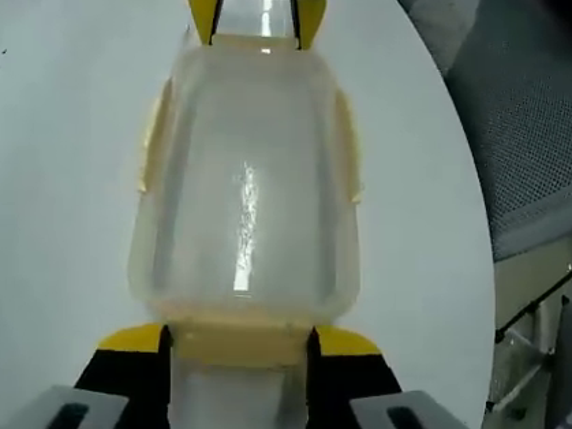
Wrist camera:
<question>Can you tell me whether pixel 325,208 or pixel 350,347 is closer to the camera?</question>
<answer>pixel 350,347</answer>
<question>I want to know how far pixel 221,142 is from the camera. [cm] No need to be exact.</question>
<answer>18</answer>
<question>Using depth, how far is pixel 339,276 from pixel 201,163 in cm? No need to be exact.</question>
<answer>11</answer>
